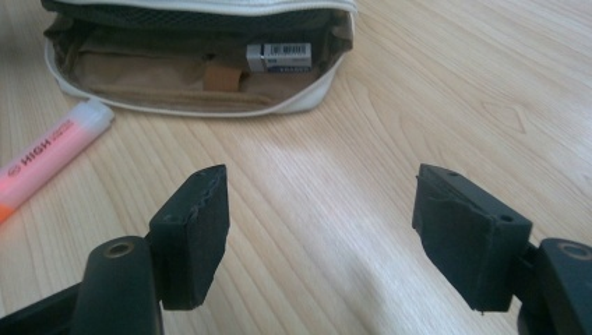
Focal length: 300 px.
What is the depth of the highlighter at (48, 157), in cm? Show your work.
Real span ≈ 2.3 cm
Edge pixels: (34, 142), (59, 170)
Span in pixels = √((59 − 34)² + (170 − 142)²) = 38 px
Distance from the camera = focal length × real span ÷ span in pixels = 300 × 2.3 ÷ 38 = 18.2 cm
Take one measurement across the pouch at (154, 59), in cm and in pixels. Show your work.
Real span ≈ 21.5 cm
Edge pixels: (45, 59), (342, 59)
Span in pixels = 342 − 45 = 297 px
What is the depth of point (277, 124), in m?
0.20
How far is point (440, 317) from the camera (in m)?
0.14
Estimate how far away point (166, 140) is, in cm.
20.1
